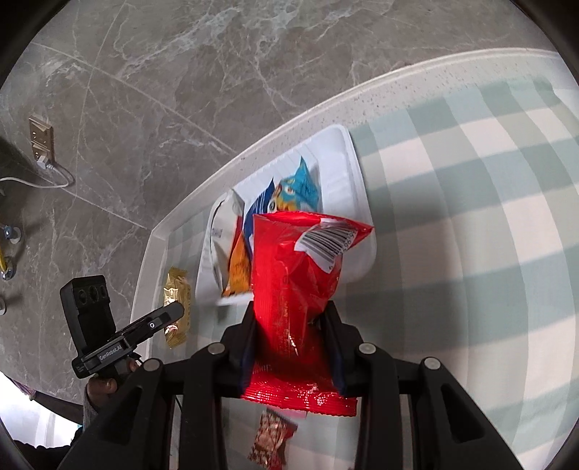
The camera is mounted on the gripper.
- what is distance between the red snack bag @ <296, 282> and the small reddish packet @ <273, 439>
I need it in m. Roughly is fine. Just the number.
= 0.19
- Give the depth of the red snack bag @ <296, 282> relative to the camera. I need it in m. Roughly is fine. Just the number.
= 0.10
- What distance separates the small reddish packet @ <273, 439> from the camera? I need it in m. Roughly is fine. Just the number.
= 0.17
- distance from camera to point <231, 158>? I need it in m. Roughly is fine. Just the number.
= 0.34
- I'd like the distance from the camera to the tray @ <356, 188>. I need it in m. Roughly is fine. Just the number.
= 0.19
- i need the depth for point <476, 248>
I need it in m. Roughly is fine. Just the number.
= 0.13
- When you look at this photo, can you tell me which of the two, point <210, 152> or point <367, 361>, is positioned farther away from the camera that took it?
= point <210, 152>
